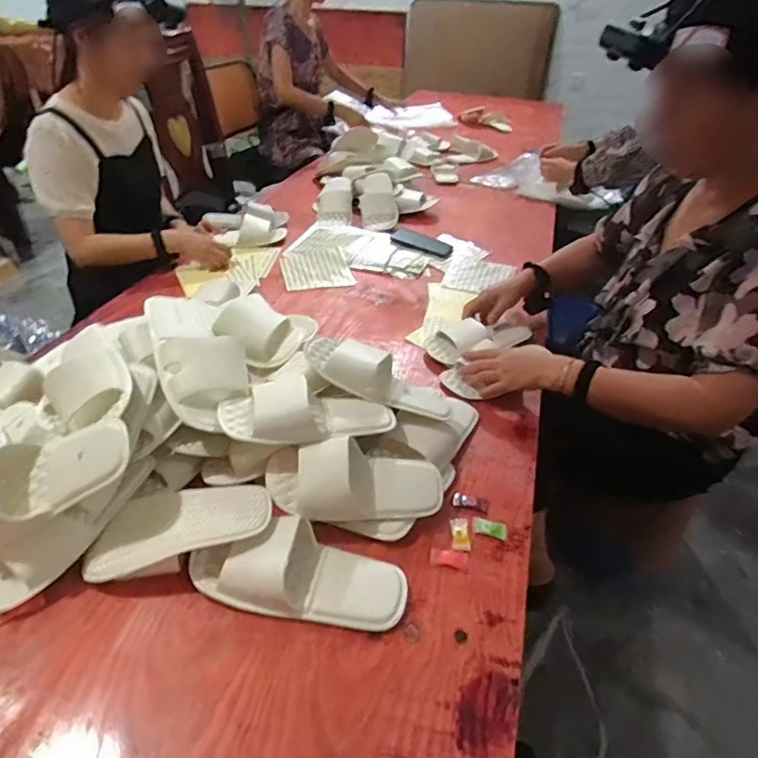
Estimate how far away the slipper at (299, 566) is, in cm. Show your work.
Edges: (190, 555), (409, 588)
True span across the view ~ 25.8 cm
Span in the image = sqrt((409 - 190)**2 + (588 - 555)**2) = 221 px
Focal length ~ 520 px
Depth = focal length * true span / span in the image = 520 * 25.8 / 221 = 60.7 cm
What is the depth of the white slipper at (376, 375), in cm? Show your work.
Edges: (305, 350), (450, 402)
True span across the view ~ 22.6 cm
Span in the image = sqrt((450 - 305)**2 + (402 - 350)**2) = 154 px
Depth = focal length * true span / span in the image = 520 * 22.6 / 154 = 76.3 cm
